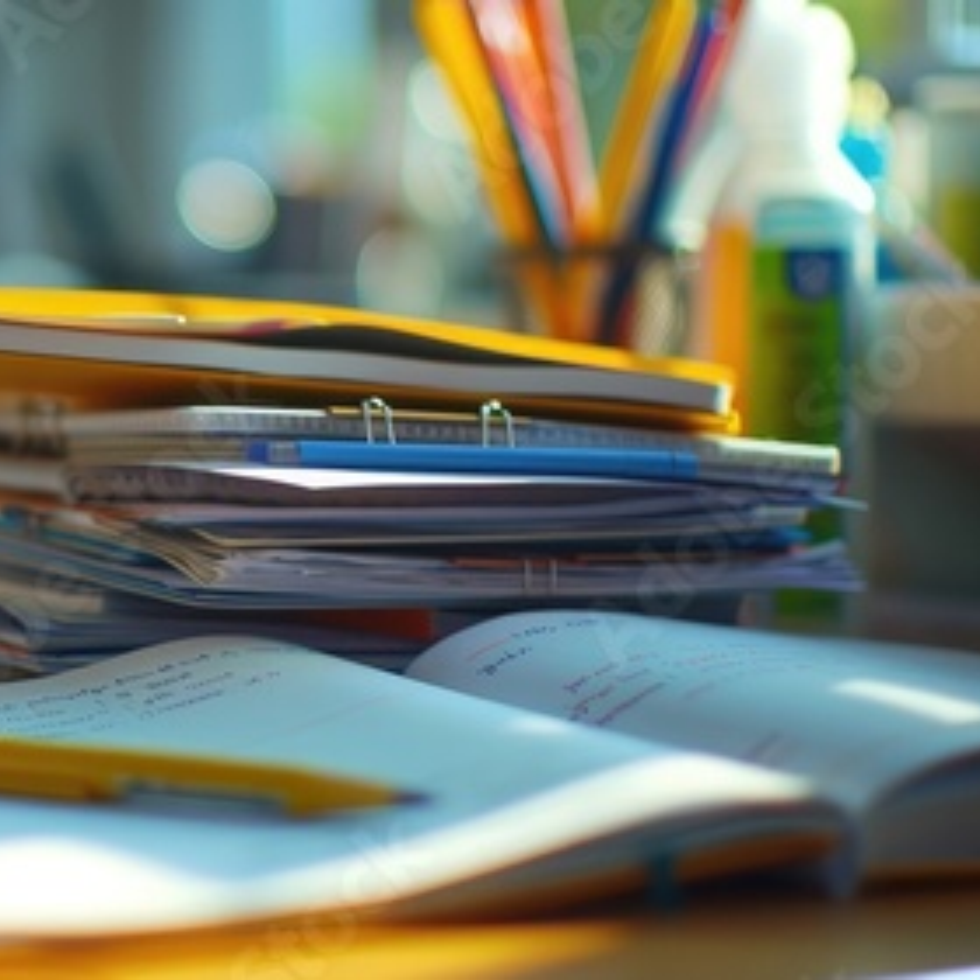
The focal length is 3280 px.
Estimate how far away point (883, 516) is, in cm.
118.0
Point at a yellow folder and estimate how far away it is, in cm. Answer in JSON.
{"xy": [260, 358], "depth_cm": 94.7}
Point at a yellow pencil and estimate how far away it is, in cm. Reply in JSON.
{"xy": [92, 768], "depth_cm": 77.1}
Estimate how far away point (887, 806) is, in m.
0.753
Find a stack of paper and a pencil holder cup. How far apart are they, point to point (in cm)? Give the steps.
Stack of paper: at (281, 481), depth ≈ 90.1 cm
Pencil holder cup: at (603, 295), depth ≈ 118.7 cm
Gap across the image ≈ 14.7 cm
Depth gap = 118.7 - 90.1 = 28.6 cm
Straight-line distance = sqrt(gap across the image^2 + depth gap^2) = sqrt(14.7^2 + 28.6^2) = 32.2 cm
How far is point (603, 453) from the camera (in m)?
0.955
